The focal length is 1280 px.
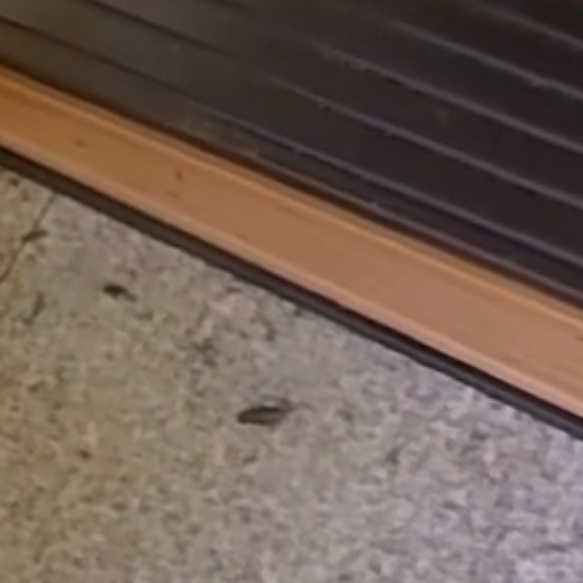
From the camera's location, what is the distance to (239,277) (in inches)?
16.93

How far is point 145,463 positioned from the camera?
0.400 meters

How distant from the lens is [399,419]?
0.412 meters

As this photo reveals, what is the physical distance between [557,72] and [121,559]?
205 mm

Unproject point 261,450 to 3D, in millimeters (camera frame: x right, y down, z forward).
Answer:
(-10, 51, 405)

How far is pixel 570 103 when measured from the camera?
0.413 meters

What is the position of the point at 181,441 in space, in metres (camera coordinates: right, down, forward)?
(-0.035, 0.048, 0.404)

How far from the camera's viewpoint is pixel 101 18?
1.350 feet

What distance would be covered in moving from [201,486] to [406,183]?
0.112m

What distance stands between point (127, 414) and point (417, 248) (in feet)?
0.346

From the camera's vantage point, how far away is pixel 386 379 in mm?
418

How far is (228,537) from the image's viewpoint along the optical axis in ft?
1.283

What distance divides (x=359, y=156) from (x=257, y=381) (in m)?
0.080

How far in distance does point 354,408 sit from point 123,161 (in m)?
0.111

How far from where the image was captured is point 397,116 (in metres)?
0.394

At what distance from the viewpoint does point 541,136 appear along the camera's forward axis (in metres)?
0.401

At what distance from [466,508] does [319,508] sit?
0.150 ft

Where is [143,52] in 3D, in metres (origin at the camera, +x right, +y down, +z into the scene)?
(-0.047, -0.076, 0.410)
